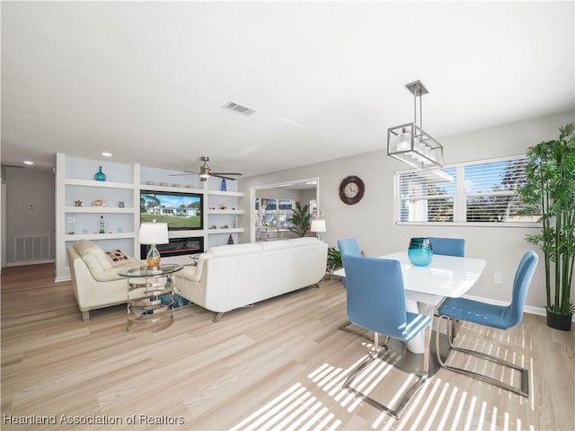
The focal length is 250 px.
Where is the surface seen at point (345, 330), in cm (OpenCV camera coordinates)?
(63, 126, 276)

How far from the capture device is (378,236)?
15.5 ft

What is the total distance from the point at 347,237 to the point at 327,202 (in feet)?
2.94

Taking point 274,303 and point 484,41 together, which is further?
point 274,303

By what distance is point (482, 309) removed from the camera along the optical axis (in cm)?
214

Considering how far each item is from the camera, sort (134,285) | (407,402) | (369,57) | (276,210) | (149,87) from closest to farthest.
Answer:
(407,402) → (369,57) → (149,87) → (134,285) → (276,210)

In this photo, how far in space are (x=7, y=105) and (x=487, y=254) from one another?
622cm

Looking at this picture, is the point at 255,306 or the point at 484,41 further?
the point at 255,306

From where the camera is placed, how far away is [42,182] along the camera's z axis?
6.74 metres

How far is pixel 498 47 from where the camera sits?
188cm

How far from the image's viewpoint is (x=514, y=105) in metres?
2.86

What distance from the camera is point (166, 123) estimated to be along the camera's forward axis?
3.41 m

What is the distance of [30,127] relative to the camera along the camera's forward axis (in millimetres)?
3504

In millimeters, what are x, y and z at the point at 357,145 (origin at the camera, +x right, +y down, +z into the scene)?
(1233, -1233, 4484)

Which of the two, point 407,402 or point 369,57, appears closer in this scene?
point 407,402

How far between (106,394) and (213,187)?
6309mm

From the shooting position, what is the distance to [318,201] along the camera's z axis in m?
5.71

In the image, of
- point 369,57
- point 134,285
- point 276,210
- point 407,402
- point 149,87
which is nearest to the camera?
point 407,402

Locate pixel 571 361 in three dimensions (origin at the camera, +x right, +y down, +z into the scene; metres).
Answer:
(2.41, 1.24, 2.14)

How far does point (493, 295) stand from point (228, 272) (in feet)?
12.1

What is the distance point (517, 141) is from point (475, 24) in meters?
2.50

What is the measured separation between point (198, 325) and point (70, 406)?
4.30ft

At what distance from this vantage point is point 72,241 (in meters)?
5.22
